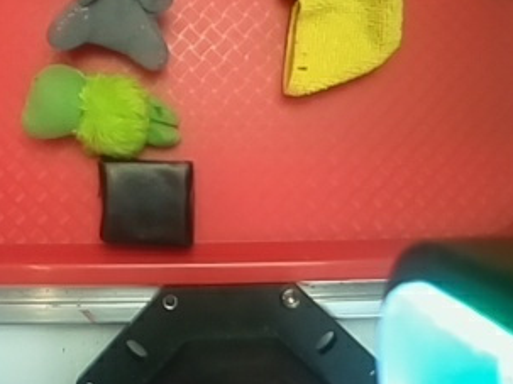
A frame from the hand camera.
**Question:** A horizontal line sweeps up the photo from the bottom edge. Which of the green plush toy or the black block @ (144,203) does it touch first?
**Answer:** The black block.

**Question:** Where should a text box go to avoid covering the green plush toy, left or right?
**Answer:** Right.

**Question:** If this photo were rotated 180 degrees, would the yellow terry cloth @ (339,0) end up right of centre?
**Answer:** No.

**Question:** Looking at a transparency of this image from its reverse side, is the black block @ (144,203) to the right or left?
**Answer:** Right.

